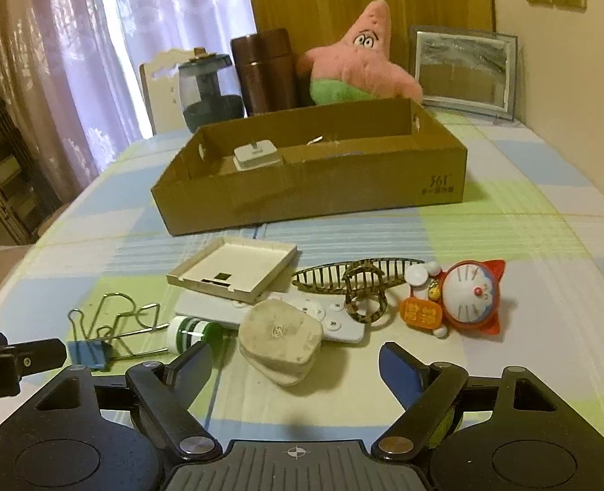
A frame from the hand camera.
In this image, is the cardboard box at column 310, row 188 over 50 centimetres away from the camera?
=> no
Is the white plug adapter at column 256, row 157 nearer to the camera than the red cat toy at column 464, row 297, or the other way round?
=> the red cat toy
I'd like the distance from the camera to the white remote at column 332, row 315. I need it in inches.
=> approx. 9.3 inches
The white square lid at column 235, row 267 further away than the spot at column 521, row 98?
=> no
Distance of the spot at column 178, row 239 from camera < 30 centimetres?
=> no
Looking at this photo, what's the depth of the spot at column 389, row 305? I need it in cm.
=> approx. 24.8 centimetres
